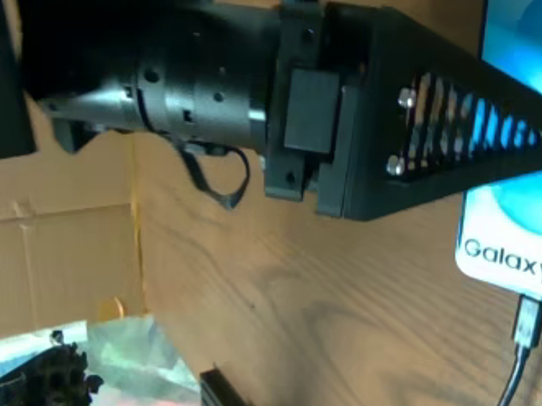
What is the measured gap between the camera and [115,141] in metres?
0.936

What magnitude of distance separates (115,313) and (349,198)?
92.3cm

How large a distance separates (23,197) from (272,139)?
2.712 feet

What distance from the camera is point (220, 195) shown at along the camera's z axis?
1.919 feet

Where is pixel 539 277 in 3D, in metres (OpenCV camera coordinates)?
(0.118, 0.033, 0.223)

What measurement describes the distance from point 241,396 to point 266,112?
506 millimetres

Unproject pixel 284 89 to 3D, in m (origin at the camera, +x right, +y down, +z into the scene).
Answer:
(0.004, -0.035, 0.163)

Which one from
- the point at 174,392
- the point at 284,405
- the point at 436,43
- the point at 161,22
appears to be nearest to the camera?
the point at 436,43

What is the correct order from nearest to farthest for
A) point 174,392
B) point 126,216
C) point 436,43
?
point 436,43 < point 126,216 < point 174,392

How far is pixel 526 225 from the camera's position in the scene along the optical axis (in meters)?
0.225

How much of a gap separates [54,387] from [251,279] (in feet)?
1.499

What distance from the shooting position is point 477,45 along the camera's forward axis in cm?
24.9

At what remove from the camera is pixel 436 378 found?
1.017ft

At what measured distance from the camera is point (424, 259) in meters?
0.305

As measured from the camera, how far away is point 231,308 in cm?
61.0

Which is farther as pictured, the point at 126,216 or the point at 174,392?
the point at 174,392

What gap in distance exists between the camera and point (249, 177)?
516mm

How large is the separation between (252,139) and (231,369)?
0.498 m

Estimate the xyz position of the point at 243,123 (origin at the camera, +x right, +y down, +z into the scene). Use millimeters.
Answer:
(-9, -28, 185)

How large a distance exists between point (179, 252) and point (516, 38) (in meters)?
0.623

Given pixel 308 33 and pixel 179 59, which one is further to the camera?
pixel 179 59

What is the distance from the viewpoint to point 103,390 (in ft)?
3.414

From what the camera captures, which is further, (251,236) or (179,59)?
(251,236)
